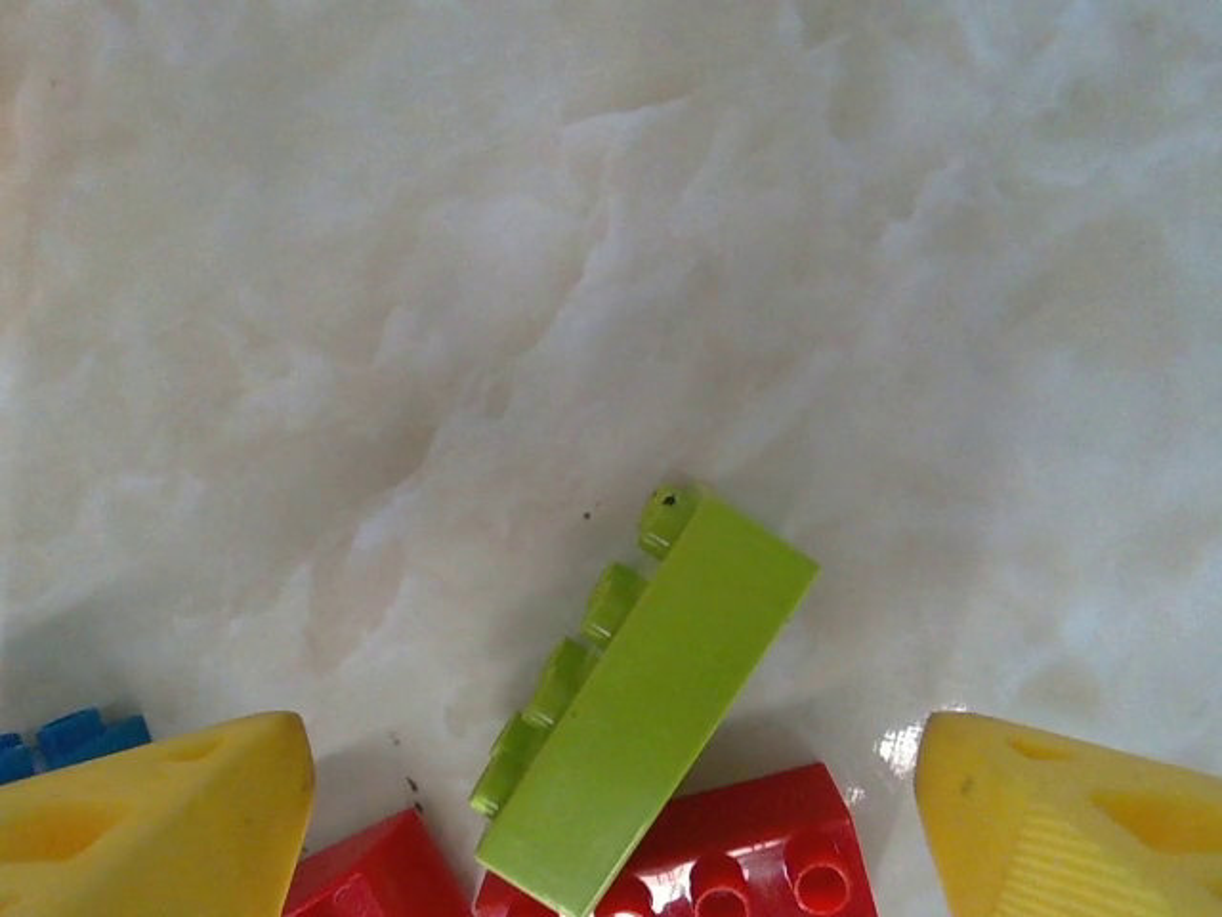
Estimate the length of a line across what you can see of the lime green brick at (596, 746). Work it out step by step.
True span ≈ 6.4 cm
Edge pixels: (509, 880), (746, 517)
Apparent span = √((746 − 509)² + (880 − 517)²) = 434 px
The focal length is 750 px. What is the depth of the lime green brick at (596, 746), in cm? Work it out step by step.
Depth = focal length × true span ÷ apparent span = 750 × 6.4 ÷ 434 = 11.1 cm
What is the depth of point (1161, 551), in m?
0.134
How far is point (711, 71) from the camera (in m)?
0.131
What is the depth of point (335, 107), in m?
0.134
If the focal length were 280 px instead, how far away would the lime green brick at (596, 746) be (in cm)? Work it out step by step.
Depth = focal length × true span ÷ apparent span = 280 × 6.4 ÷ 434 = 4.1 cm
